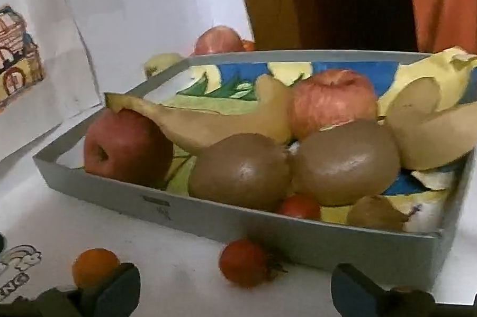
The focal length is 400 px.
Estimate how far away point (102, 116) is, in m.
0.283
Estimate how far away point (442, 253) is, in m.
0.157
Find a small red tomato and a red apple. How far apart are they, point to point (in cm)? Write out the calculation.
Small red tomato: at (302, 203), depth: about 21.4 cm
Red apple: at (125, 146), depth: about 26.7 cm
Offset in the image plane: about 11.8 cm
Depth offset = 26.7 - 21.4 = 5.3 cm
Distance = sqrt(offset in the image plane^2 + depth offset^2) = sqrt(11.8^2 + 5.3^2) = 12.9 cm
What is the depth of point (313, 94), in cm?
26.4
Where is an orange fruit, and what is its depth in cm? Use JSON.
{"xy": [93, 265], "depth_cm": 21.9}
